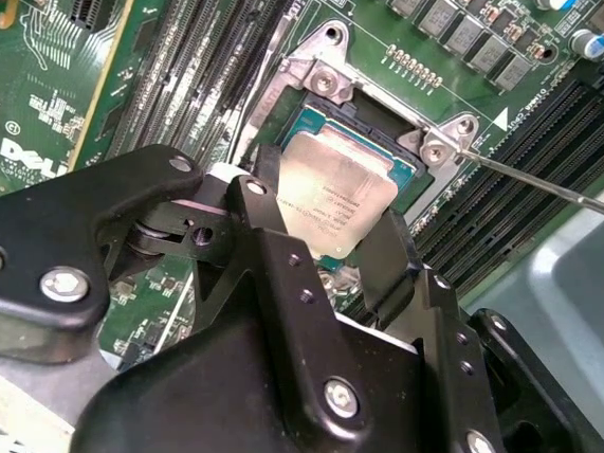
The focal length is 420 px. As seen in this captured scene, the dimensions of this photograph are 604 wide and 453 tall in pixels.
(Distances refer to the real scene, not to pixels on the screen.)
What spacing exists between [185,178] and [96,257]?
0.123ft

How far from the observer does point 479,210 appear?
0.17 meters

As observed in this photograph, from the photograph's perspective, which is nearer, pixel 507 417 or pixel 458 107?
pixel 507 417

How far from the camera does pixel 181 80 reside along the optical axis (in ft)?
0.46

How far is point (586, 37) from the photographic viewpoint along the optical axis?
5.05 inches

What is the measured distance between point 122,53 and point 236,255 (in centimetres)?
6.5

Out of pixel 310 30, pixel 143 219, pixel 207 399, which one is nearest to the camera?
pixel 207 399

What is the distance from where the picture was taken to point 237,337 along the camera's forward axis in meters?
0.07

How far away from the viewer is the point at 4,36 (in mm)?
134

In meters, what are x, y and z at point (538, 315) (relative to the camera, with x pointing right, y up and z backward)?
(0.093, -0.035, -0.165)

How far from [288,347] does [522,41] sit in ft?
0.41

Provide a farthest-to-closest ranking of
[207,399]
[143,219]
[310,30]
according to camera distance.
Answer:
[310,30], [143,219], [207,399]

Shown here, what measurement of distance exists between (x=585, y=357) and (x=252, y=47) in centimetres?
15.2

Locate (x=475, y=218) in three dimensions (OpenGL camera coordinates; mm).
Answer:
(68, 3, -167)

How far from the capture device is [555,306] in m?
0.16

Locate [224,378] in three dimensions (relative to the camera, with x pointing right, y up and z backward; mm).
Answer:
(-12, -23, -63)

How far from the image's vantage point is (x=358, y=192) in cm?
14.7

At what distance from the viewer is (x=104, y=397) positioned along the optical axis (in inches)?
2.13

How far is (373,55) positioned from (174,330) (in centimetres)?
15.7

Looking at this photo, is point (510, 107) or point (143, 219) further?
point (510, 107)

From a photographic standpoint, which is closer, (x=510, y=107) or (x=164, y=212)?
(x=164, y=212)

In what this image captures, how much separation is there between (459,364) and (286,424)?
0.138 feet

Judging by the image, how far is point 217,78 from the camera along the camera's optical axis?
0.457 feet
